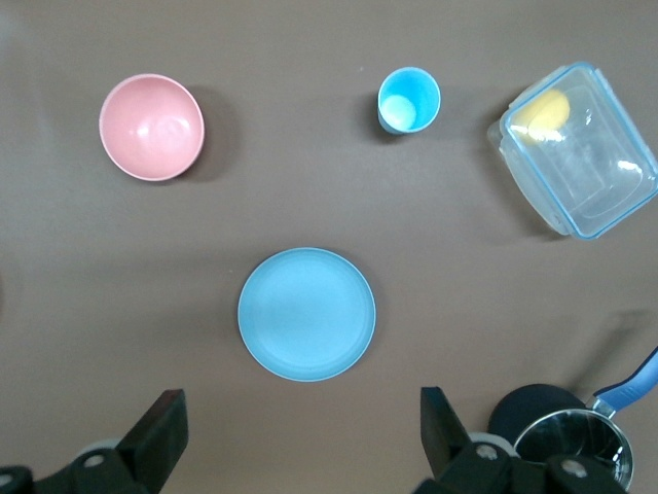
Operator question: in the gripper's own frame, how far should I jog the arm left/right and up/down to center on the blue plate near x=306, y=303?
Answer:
2.2cm left, then 7.1cm down
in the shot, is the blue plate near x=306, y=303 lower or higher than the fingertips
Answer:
higher
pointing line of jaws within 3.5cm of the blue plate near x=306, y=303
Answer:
no
